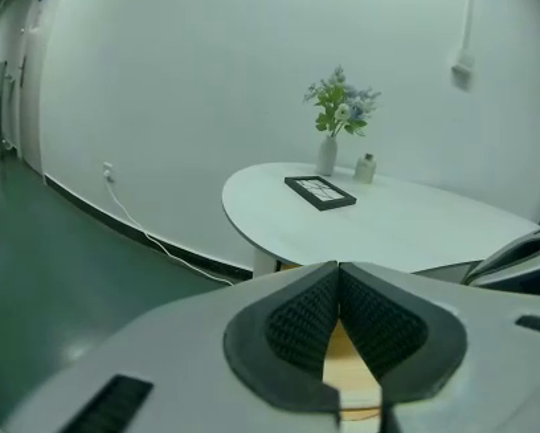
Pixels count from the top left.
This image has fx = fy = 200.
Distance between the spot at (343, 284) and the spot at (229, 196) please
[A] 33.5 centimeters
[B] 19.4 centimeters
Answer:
A
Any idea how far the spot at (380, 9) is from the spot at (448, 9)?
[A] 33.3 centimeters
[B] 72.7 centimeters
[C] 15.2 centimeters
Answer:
A
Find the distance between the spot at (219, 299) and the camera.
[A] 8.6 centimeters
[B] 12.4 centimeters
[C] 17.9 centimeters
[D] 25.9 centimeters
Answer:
A
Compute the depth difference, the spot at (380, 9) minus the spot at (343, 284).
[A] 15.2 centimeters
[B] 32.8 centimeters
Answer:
B
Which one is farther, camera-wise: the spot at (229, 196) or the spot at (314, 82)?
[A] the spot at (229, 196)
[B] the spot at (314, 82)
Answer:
B
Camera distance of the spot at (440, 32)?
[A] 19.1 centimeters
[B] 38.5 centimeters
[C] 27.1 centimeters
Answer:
B
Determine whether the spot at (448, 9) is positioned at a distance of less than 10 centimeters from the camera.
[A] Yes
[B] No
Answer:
B
